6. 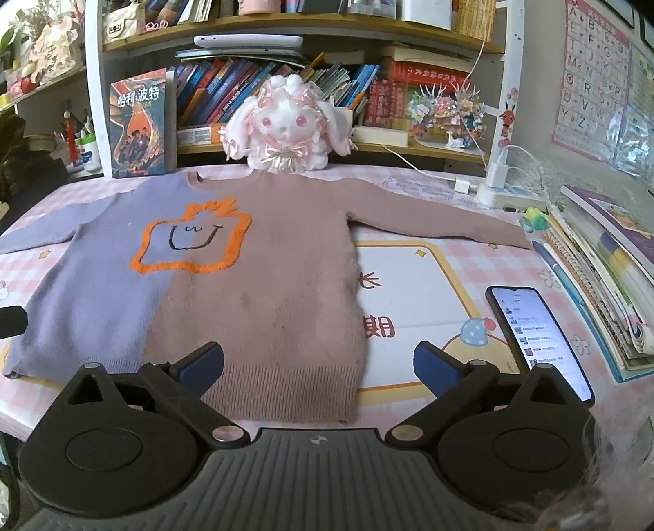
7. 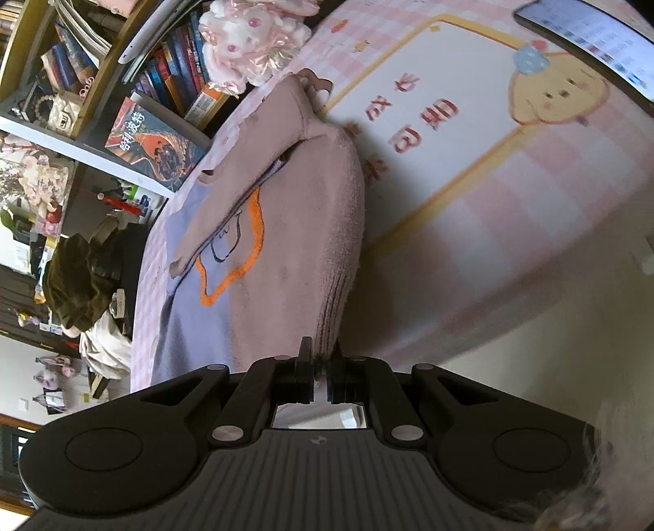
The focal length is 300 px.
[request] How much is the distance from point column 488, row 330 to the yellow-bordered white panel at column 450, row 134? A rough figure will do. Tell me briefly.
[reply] roughly 14 centimeters
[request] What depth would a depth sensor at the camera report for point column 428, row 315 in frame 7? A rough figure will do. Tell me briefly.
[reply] It's 17 centimeters away.
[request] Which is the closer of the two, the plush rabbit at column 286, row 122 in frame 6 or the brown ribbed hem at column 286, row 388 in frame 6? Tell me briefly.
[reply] The brown ribbed hem is the nearer one.
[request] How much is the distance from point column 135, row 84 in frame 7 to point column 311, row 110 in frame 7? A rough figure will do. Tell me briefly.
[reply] Just about 56 centimeters.
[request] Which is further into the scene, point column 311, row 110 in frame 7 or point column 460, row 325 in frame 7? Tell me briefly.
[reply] The farther one is point column 311, row 110 in frame 7.
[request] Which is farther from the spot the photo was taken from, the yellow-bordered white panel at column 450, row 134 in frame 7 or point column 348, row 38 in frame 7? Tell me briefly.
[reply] Point column 348, row 38 in frame 7, it's more distant.
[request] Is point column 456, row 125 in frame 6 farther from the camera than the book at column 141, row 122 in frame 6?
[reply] yep
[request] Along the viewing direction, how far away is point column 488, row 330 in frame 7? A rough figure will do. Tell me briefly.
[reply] Looks like 14 centimeters.
